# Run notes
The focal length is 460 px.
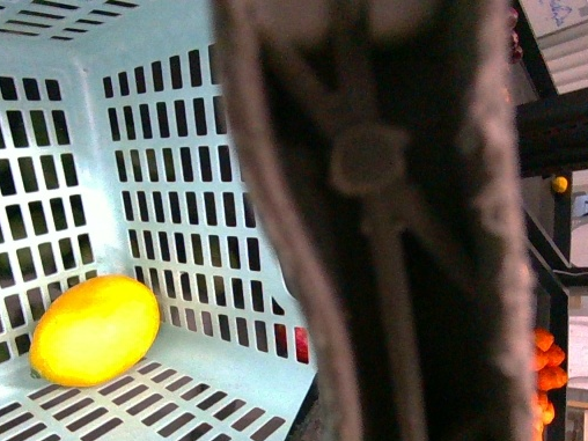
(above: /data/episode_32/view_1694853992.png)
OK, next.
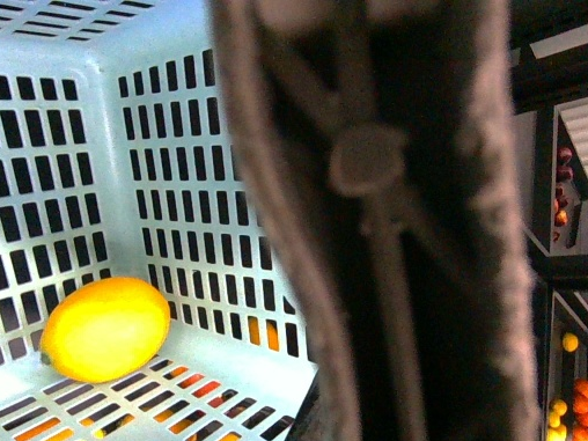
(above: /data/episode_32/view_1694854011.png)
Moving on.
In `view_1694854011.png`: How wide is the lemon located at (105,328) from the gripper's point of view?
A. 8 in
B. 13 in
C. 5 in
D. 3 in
D.
